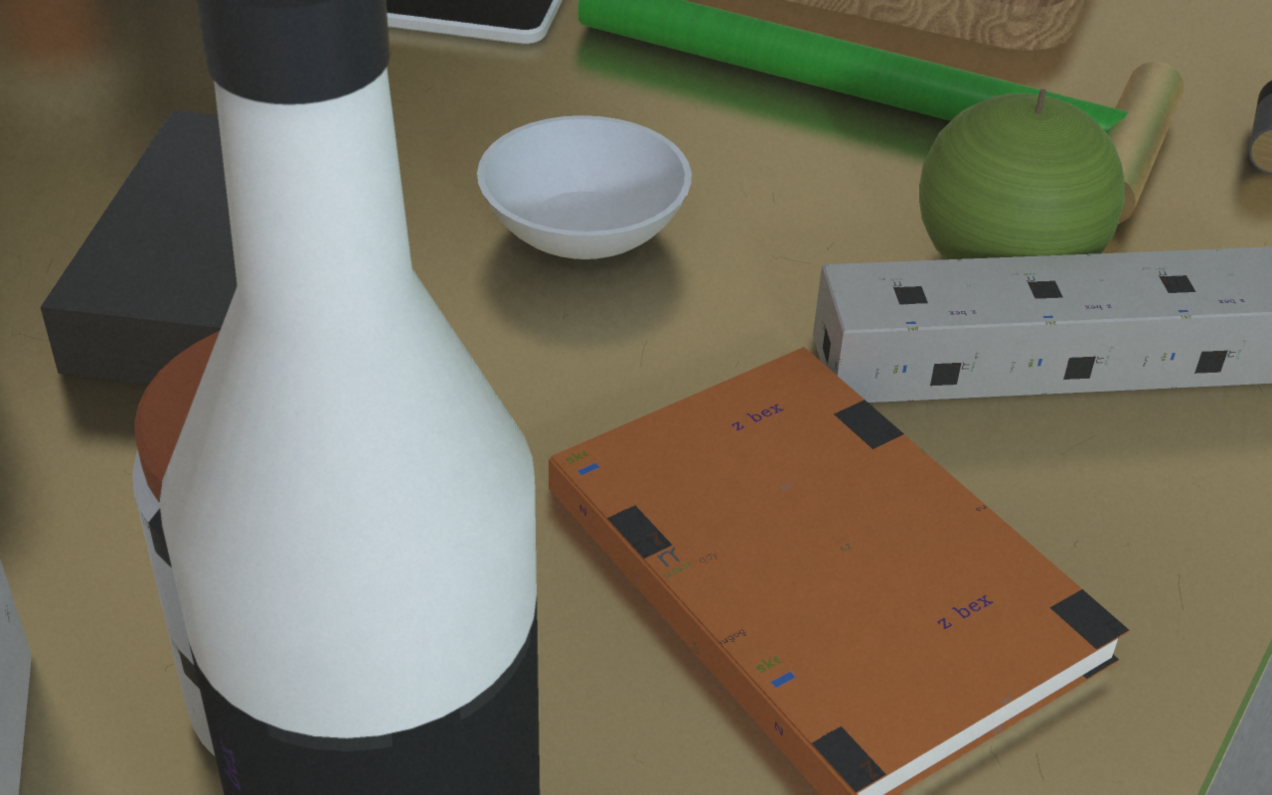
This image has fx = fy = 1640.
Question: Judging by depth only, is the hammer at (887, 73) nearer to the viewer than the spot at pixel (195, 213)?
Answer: no

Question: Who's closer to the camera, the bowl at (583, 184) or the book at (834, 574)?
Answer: book

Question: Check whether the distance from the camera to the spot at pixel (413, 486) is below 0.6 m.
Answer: yes

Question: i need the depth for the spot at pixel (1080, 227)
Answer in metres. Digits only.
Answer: 0.653

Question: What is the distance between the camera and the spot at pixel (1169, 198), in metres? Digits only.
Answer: 0.755

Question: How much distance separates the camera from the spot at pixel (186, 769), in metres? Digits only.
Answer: 0.504

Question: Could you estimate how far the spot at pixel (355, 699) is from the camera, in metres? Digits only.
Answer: 0.324

